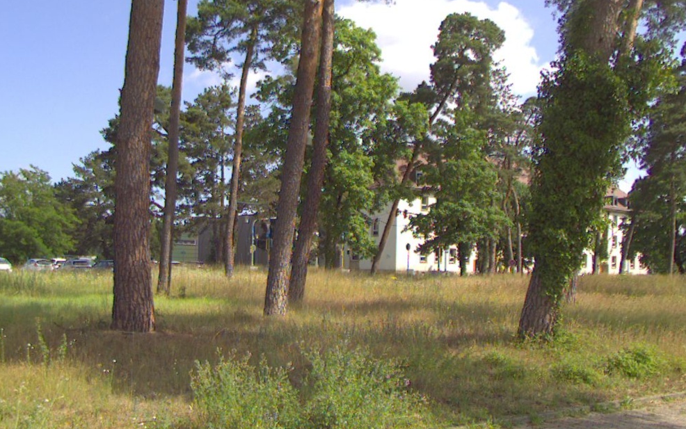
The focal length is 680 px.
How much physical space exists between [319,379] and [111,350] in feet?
13.9

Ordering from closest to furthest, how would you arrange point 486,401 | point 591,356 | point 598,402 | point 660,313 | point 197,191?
point 486,401 → point 598,402 → point 591,356 → point 660,313 → point 197,191

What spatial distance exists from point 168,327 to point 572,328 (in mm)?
6909

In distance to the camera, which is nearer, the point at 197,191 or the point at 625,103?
the point at 625,103

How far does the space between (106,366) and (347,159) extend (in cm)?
4085

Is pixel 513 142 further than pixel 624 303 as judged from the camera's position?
Yes

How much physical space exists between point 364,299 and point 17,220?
50.6m

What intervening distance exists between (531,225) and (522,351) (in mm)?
1852

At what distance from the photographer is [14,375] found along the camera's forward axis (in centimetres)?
631

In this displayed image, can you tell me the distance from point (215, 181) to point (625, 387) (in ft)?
219

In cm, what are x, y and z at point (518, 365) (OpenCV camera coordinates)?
(210, 178, 875)

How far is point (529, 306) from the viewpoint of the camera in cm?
1071

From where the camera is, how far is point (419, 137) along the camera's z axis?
52.6 m

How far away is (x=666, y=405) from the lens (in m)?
8.20

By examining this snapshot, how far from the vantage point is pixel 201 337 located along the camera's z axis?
9.86 metres

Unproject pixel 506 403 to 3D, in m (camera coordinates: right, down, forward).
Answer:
(1.60, 1.83, 7.14)

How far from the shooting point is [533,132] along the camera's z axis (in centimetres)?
1091

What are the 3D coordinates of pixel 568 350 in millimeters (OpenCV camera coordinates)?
(3081, 1835, 10133)

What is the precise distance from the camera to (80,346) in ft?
26.3

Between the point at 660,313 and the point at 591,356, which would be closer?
the point at 591,356

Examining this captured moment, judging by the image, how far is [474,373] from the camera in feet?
27.7

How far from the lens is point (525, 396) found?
746 cm

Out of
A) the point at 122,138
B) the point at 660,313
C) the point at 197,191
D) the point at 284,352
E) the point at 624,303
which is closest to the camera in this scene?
the point at 284,352
